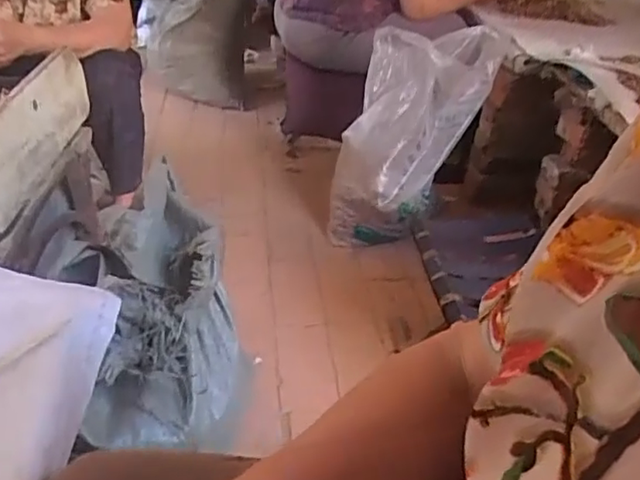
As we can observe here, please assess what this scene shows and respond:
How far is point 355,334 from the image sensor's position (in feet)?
4.553

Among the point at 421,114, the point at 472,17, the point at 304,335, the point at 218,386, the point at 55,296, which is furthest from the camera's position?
the point at 472,17

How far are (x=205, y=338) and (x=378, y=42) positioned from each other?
0.966 metres

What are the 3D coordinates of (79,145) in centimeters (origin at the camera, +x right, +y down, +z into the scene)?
(-45.6, -18.0, 117.5)

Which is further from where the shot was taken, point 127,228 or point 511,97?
point 511,97

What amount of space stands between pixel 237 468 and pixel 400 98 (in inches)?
49.50

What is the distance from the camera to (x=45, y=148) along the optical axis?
3.284 feet

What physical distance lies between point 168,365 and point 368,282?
77.4cm

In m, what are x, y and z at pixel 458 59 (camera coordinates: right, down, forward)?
(0.342, -0.446, 1.533)

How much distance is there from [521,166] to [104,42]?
1142 millimetres

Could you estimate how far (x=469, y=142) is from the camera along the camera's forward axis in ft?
5.965

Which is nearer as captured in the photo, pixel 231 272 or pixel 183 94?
pixel 231 272

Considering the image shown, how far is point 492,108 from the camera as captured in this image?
1623 millimetres

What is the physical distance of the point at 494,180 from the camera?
1.760 m

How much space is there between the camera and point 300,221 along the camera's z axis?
172.1cm

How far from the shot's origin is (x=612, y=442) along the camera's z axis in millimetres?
210

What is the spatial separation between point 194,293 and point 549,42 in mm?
1265

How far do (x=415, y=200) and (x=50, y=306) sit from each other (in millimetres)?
1099

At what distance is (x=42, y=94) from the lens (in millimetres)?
1031

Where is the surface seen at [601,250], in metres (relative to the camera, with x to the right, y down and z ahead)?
(0.115, 0.004, 0.253)

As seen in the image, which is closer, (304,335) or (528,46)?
(304,335)

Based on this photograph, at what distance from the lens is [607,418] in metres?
0.216

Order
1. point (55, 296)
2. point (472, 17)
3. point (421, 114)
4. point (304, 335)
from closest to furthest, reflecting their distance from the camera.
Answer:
1. point (55, 296)
2. point (304, 335)
3. point (421, 114)
4. point (472, 17)
